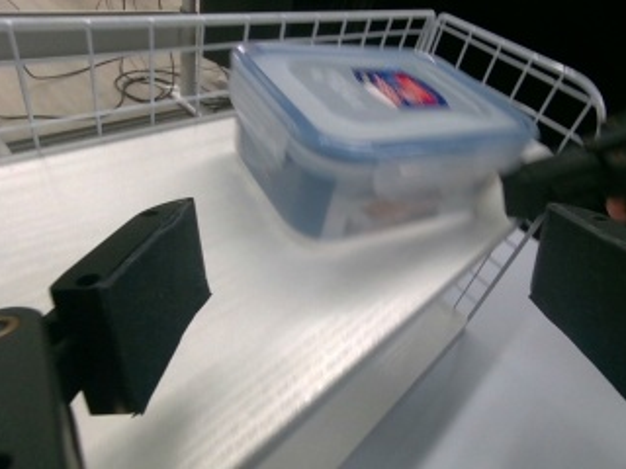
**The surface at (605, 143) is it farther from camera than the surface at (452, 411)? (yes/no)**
no

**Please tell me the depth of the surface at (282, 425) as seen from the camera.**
approx. 5.2 inches

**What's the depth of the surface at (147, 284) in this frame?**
approx. 3.2 inches

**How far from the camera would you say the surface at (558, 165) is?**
approx. 7.7 inches

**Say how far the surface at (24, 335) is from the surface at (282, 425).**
approx. 3.4 inches

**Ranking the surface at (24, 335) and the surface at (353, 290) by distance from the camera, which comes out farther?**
the surface at (353, 290)

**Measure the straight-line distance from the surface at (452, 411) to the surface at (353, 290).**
approx. 9.5 inches

